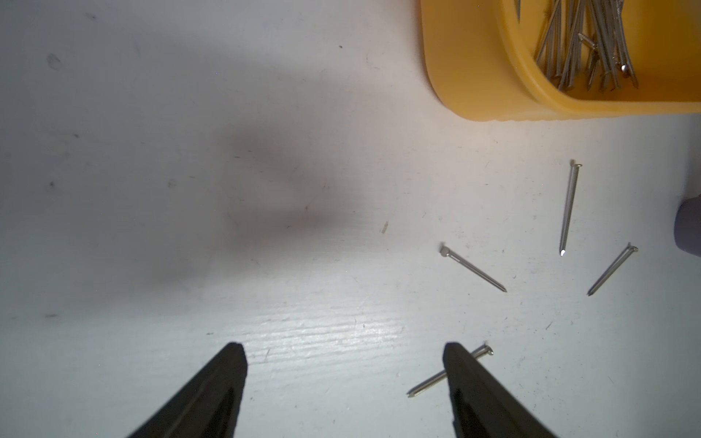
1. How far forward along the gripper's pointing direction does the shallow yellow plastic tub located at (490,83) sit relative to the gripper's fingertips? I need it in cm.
Around 6.9 cm forward.
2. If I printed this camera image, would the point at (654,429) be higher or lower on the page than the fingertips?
In the camera image, the point at (654,429) appears lower than the fingertips.
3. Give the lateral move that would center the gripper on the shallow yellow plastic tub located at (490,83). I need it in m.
My estimate is 0.069 m to the right.
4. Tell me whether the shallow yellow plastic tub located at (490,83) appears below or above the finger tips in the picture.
In the picture, the shallow yellow plastic tub located at (490,83) is above the finger tips.
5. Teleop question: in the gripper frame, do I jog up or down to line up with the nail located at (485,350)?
In gripper coordinates, pointing straight at the nail located at (485,350) requires the gripper to move down.
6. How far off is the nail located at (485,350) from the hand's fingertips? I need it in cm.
The fingertips are 15.7 cm from the nail located at (485,350).
